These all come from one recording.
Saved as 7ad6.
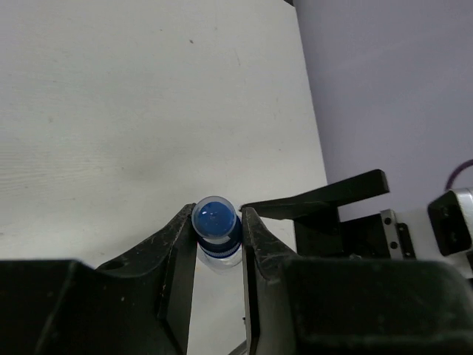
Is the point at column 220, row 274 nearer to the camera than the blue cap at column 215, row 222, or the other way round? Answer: the blue cap at column 215, row 222
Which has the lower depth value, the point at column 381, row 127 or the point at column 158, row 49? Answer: the point at column 158, row 49
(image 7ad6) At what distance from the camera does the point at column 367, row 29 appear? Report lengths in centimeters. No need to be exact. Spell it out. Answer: sixty-nine centimetres
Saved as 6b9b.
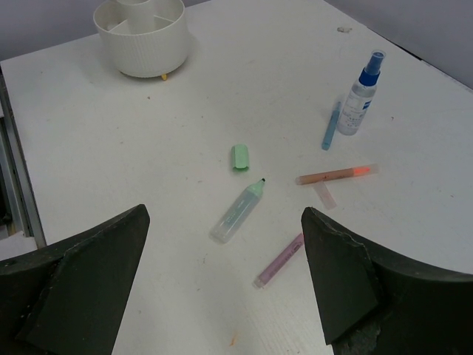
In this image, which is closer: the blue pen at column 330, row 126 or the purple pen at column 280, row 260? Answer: the purple pen
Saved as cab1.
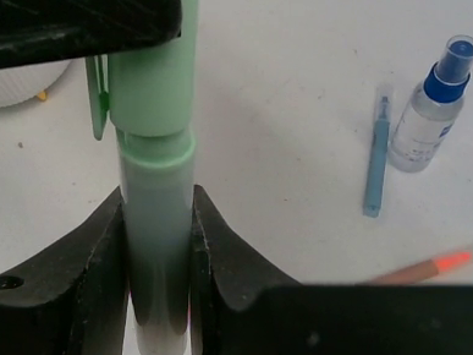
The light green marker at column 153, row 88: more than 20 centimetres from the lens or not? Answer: no
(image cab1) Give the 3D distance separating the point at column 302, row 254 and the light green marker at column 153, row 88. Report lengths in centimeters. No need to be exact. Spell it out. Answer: thirty centimetres
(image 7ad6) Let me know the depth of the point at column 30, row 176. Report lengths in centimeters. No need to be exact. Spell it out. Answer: twenty-eight centimetres
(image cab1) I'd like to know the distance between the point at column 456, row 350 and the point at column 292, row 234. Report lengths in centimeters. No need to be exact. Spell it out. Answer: thirty-four centimetres
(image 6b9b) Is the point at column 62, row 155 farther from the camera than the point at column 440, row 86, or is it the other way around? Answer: the point at column 440, row 86
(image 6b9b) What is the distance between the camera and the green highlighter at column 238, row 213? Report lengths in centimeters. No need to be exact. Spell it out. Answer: thirty-six centimetres
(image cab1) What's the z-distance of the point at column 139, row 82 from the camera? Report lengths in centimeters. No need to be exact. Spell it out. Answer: eight centimetres
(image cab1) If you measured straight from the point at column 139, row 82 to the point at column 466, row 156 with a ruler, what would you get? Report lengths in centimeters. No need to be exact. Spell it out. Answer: thirty-seven centimetres
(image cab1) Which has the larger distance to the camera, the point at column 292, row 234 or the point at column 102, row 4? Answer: the point at column 292, row 234
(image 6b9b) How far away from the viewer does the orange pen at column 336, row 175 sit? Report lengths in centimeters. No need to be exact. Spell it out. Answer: forty centimetres
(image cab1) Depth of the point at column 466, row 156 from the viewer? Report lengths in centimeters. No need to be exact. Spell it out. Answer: thirty-nine centimetres
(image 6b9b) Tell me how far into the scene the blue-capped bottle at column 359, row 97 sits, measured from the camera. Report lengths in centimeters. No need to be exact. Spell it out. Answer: thirty-nine centimetres
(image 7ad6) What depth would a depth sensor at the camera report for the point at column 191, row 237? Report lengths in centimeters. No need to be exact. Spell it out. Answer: twelve centimetres
